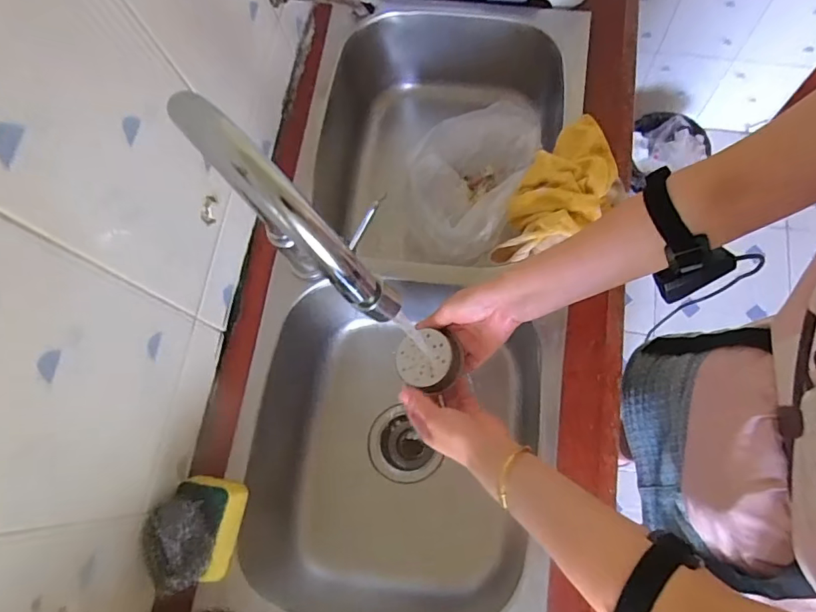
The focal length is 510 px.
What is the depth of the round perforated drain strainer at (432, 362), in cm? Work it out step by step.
Edge pixels: (394, 360), (463, 360)
Real size: about 7.3 cm
Apparent size = 463 - 394 = 69 px
Depth = focal length * real size / apparent size = 510 * 7.3 / 69 = 54.0 cm
